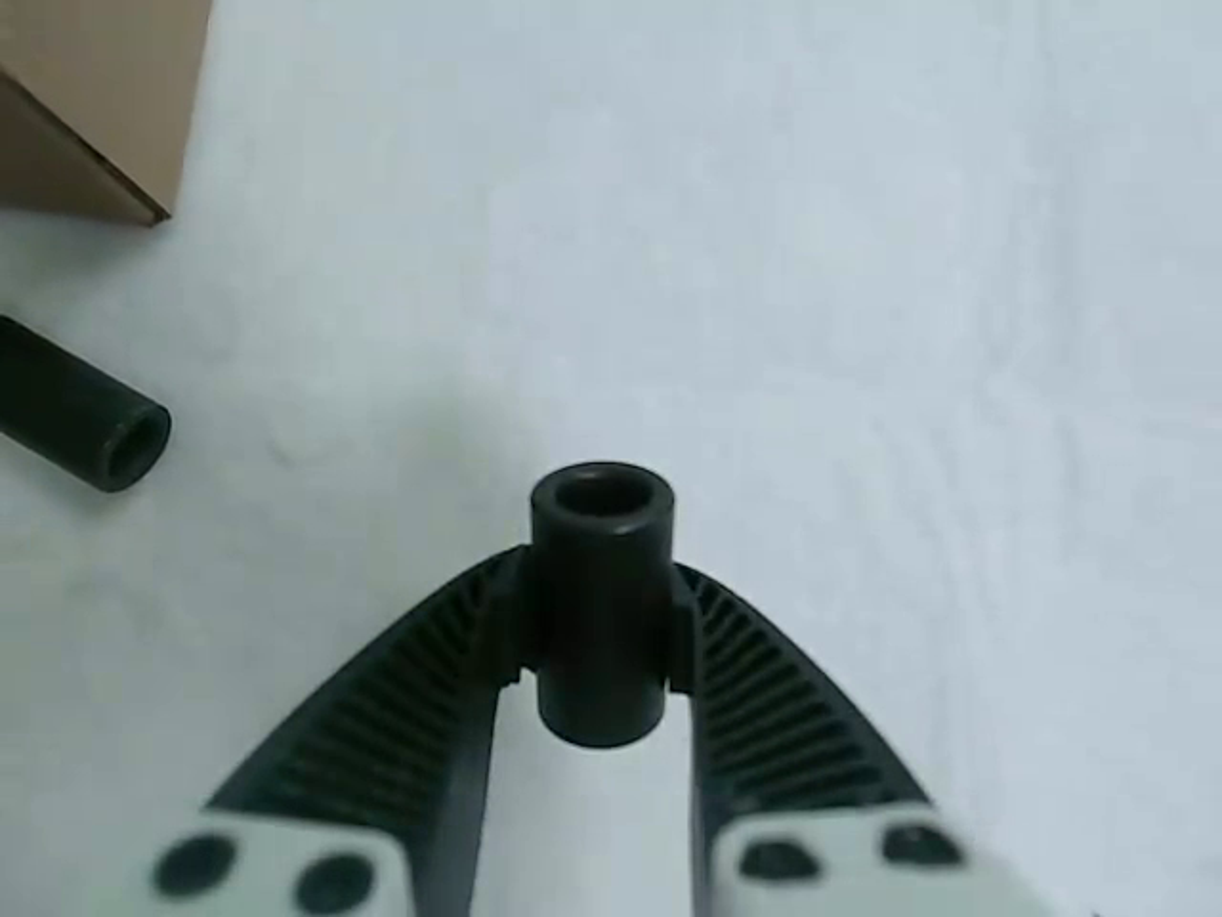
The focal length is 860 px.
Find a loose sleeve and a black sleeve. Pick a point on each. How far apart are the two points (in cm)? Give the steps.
Loose sleeve: pixel (79, 404), depth ≈ 15.0 cm
Black sleeve: pixel (600, 554), depth ≈ 11.3 cm
Difference in the image plane ≈ 9.4 cm
Depth difference = 15.0 - 11.3 = 3.7 cm
Straight-line distance = √(difference in the image plane² + depth difference²) = √(9.4² + 3.7²) = 10.1 cm
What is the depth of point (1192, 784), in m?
0.160
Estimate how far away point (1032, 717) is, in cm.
16.1
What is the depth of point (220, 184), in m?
0.171
